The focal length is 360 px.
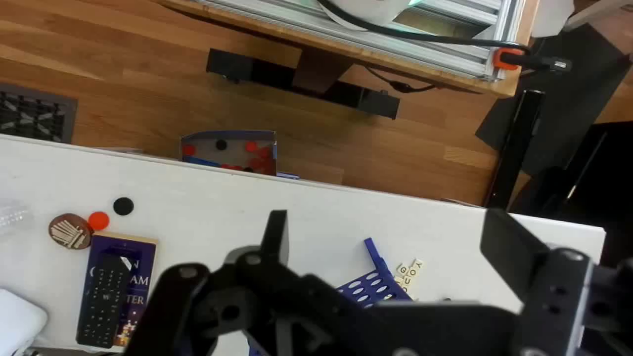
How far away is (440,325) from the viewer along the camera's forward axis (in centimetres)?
9.0

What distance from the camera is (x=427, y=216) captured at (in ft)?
2.363

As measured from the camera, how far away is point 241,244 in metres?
0.674

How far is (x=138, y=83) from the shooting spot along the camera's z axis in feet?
3.943

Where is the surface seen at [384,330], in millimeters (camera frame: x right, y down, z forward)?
(14, 32, 77)

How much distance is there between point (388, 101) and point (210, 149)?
1.941ft

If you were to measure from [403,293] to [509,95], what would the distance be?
1.222ft

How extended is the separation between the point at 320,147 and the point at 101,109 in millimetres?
742

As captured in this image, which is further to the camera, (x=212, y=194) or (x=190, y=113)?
(x=190, y=113)

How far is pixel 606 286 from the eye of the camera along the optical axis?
0.366ft

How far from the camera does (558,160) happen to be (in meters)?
1.409

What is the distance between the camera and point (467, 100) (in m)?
1.372

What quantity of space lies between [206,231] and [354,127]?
79.5 centimetres

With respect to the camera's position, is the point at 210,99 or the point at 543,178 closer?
the point at 210,99

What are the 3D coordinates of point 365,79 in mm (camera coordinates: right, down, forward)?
(161, -343, 1237)

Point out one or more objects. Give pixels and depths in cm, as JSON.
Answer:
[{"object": "blue upright game grid", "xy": [385, 266], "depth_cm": 65.3}, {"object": "dark blue book", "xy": [136, 277], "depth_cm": 62.3}, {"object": "brown thumb piano", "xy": [69, 231], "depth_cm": 60.7}]

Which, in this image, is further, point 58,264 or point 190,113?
point 190,113

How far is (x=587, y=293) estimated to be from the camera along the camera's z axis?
0.093 metres
